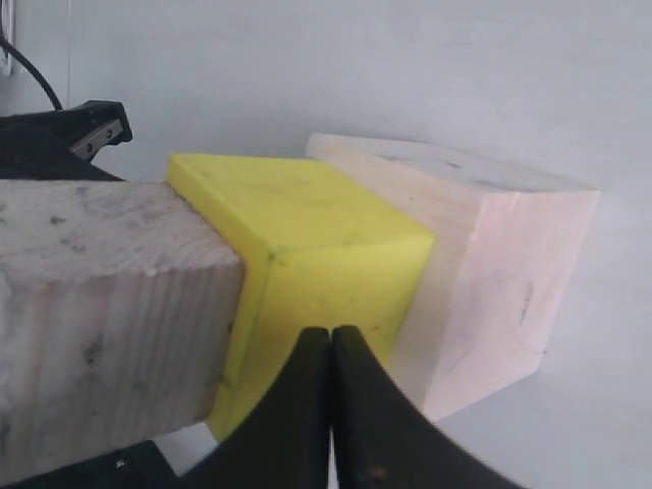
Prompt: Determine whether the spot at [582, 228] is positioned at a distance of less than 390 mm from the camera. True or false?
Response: True

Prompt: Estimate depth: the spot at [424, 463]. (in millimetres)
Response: Approximately 66 mm.

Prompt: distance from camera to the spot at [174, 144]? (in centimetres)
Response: 46 cm, roughly.

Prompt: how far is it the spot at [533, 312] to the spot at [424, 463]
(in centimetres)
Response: The distance is about 14 cm.

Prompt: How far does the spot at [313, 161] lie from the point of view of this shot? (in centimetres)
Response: Looks like 18 cm.

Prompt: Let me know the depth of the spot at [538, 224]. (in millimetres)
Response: It's roughly 164 mm from the lens.

